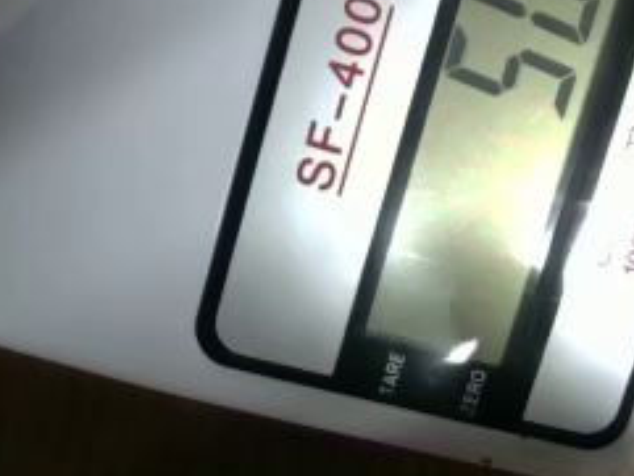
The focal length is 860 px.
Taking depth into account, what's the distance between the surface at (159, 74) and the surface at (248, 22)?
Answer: Just about 0.5 inches.
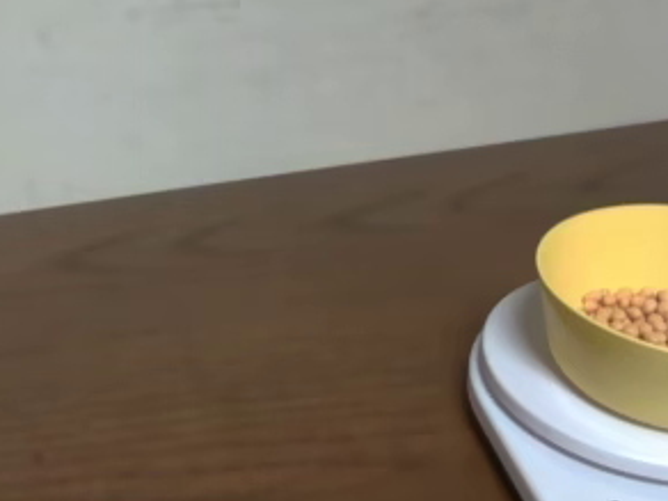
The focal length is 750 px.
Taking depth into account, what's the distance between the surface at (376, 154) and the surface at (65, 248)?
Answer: Just about 10.9 inches.
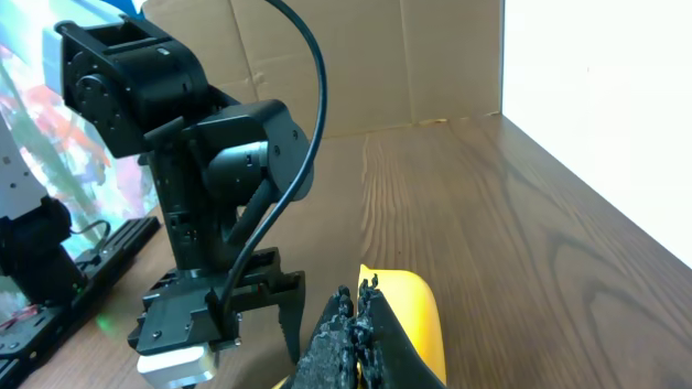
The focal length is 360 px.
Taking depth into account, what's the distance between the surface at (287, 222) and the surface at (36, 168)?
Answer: Just about 40.4 inches.
